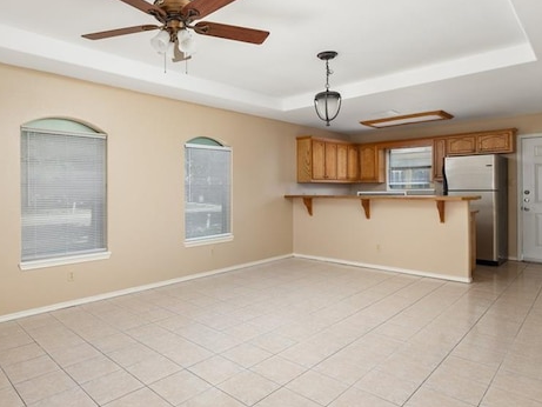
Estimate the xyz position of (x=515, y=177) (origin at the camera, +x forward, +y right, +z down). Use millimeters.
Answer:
(6667, 4122, -464)

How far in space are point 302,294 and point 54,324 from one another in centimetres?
267

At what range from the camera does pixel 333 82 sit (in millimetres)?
5022

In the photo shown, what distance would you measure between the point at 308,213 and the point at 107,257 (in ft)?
12.1

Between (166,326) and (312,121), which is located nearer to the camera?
(166,326)

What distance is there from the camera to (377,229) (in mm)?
5902

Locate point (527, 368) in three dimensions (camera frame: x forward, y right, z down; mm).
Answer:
(2746, 1738, 1126)

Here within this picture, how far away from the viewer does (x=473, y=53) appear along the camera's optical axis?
4.05 meters

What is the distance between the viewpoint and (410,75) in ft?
15.1

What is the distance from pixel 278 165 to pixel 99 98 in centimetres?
335

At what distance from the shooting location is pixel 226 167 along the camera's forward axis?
223 inches

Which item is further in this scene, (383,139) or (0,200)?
(383,139)

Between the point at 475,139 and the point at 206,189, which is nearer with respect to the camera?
the point at 206,189

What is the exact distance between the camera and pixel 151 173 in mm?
4578

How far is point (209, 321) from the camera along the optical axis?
3.50m

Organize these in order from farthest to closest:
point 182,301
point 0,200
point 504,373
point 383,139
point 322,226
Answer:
point 383,139, point 322,226, point 182,301, point 0,200, point 504,373

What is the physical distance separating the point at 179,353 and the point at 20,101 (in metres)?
2.87

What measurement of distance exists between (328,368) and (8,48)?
3.69 meters

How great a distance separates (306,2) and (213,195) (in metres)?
3.26

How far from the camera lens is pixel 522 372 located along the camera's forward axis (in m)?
2.69

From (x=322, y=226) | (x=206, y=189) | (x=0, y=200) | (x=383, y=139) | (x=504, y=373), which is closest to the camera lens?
(x=504, y=373)

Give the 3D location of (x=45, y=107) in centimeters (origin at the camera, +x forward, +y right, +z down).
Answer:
(356, -236, -100)

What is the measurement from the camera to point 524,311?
3970 mm
